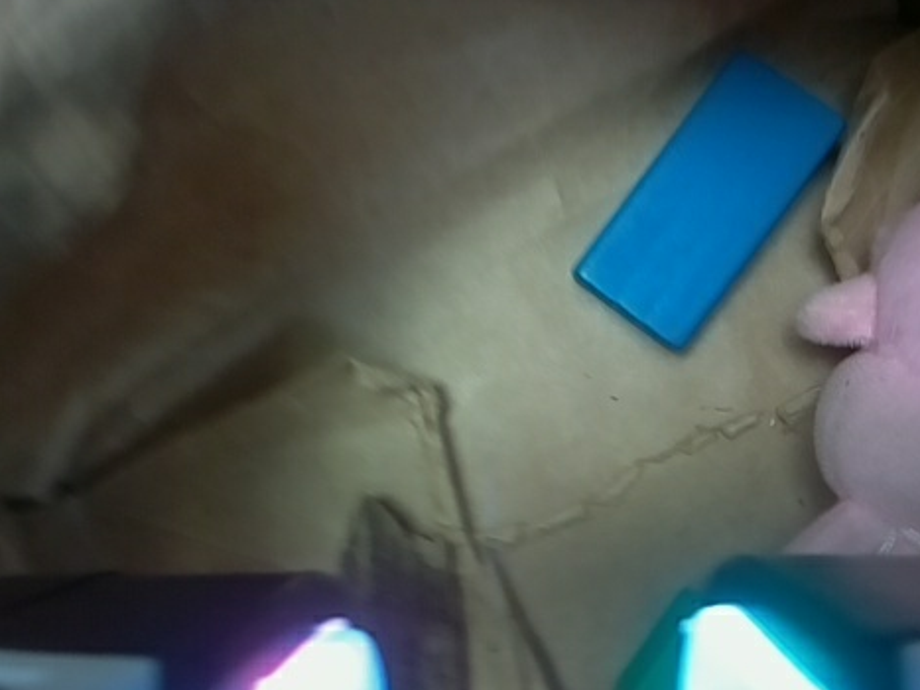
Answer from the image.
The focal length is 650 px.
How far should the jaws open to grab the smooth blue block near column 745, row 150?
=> 2.8 centimeters.
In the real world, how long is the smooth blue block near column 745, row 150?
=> 6.0 centimeters.
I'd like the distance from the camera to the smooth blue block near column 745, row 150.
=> 13.5 centimeters.
